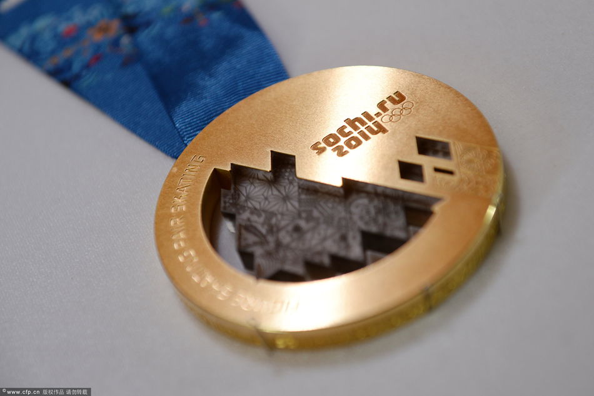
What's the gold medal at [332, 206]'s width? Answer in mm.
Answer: About 99 mm
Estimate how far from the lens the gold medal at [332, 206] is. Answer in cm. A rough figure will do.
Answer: About 26 cm
